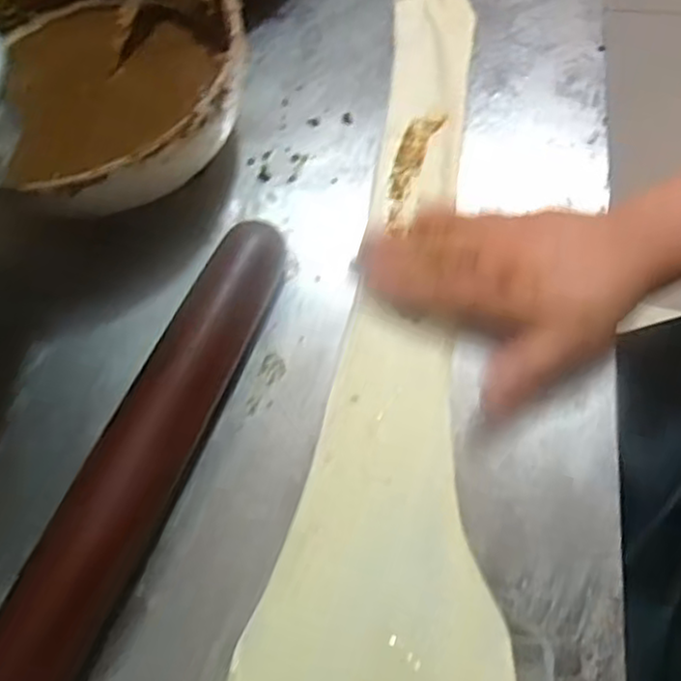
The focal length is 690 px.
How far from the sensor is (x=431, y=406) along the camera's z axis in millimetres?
381

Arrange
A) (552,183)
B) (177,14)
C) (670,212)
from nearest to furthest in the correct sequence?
(670,212) < (552,183) < (177,14)

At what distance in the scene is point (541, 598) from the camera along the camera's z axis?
340 mm

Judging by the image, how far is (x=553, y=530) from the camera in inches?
13.81

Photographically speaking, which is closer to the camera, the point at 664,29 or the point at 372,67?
the point at 372,67

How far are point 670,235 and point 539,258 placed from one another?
69 mm

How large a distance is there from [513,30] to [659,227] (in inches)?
8.61

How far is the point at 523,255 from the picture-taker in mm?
346

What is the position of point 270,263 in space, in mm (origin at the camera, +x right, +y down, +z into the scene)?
(-36, -46, 416)

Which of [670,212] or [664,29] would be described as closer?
[670,212]

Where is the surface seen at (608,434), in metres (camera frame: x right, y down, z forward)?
(0.142, 0.050, 0.359)

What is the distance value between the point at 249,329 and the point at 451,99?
0.636 ft

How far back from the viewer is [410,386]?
385 millimetres

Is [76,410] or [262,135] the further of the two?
[262,135]

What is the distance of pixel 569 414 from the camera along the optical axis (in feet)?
1.198

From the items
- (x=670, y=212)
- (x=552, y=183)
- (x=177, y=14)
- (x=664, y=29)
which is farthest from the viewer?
(x=664, y=29)

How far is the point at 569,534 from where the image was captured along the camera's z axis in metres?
0.349

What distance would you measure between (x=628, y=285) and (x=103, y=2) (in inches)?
14.70

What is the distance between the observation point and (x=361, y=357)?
0.390m

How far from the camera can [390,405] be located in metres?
0.382

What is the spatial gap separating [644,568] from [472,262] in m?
0.196

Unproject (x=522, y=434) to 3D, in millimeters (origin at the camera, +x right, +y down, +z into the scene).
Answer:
(97, 49, 367)

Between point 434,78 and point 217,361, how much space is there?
230mm
